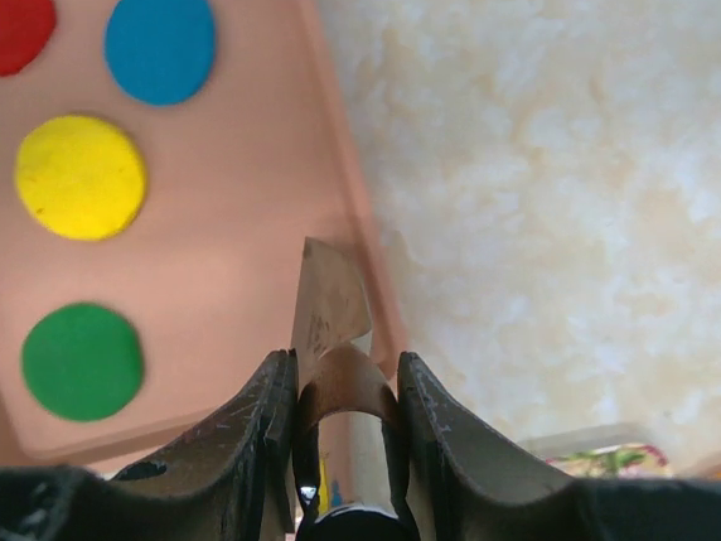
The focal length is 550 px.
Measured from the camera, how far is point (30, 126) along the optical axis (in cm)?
29.0

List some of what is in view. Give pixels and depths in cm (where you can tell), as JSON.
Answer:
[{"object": "spatula", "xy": [328, 302]}, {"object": "green disc", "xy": [81, 358], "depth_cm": 29.1}, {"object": "blue disc", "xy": [161, 42], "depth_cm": 29.4}, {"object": "yellow disc", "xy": [80, 177], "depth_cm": 28.3}]

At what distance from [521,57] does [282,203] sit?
174mm

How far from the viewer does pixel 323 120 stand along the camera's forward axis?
311 mm

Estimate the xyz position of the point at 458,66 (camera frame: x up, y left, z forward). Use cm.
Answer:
(12.4, -5.9, 33.4)

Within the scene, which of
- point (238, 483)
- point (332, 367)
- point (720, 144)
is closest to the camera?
point (238, 483)

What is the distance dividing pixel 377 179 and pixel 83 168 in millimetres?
160

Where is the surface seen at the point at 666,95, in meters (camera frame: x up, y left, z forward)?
(0.112, -0.196, 0.348)

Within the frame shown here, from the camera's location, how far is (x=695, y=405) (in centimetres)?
34.6

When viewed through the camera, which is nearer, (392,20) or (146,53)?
(146,53)

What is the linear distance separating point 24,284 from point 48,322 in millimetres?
24

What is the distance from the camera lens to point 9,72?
0.941 feet

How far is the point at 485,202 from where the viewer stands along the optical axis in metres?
0.334

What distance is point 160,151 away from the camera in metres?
0.298

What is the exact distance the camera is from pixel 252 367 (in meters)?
0.304

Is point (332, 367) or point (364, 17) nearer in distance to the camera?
point (332, 367)

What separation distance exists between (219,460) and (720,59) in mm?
409

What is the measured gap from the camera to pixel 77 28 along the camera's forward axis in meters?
0.293
